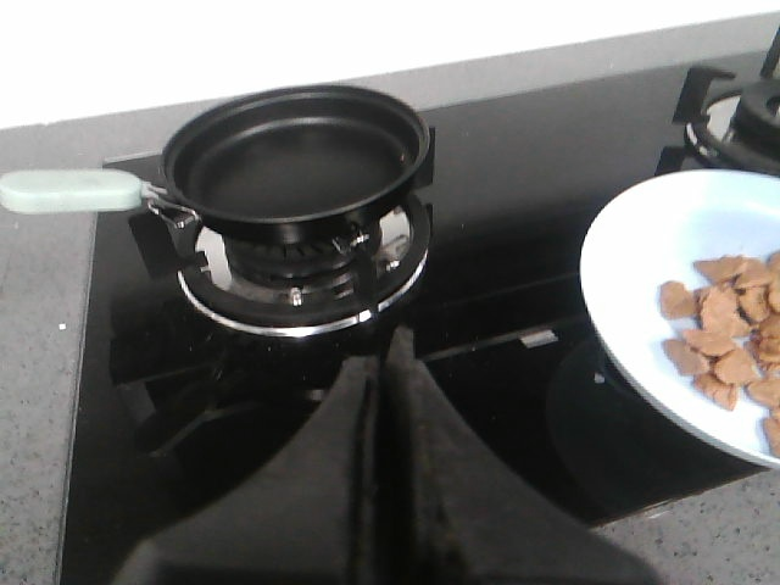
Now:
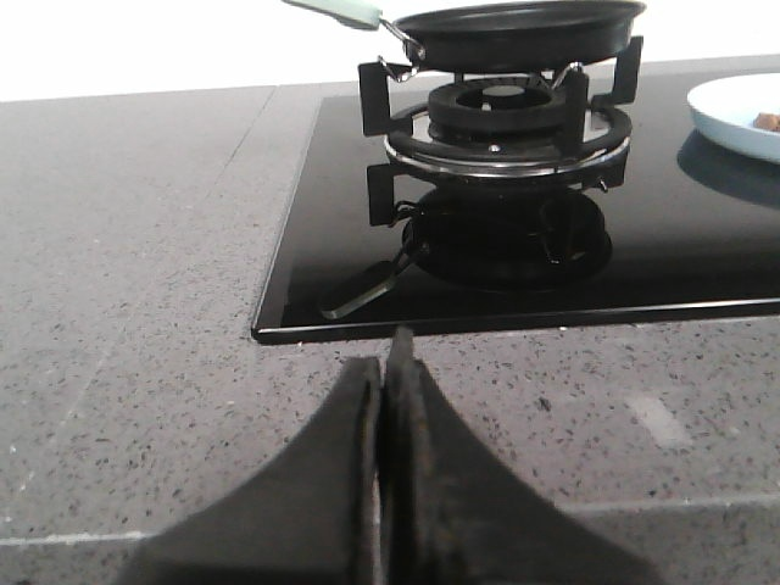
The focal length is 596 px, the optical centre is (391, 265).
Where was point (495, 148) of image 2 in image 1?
[296, 297]
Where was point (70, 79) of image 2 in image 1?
out of view
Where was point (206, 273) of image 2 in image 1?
out of view
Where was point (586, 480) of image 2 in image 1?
out of view
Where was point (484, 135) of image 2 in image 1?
[284, 278]
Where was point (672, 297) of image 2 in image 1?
hidden
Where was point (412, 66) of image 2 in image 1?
[194, 215]
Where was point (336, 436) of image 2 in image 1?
on the gripper
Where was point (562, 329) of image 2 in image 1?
out of view
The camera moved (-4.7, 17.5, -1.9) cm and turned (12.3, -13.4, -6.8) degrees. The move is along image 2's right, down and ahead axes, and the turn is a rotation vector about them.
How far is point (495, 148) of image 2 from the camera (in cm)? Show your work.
Same point in image 1: (296, 297)
Lens distortion: small
With the camera's turn undone = (296, 297) rotated by (-12.3, 13.4, 6.8) degrees = (425, 425)
Parallax in y = 425 - 148 = 277 px
Pixels from centre = 425 - 265 = 160 px
Depth = (focal length × move down - pixels from centre × move ahead) / parallax = (596 × 17.5 - 160 × (-1.9)) / 277 = (10430 - (-304)) / 277 = 10734 / 277 = 38.8 cm
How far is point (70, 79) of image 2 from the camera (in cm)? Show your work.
Same point in image 1: out of view, so can't triangulate
Depth by eye ≈ 68.3 cm
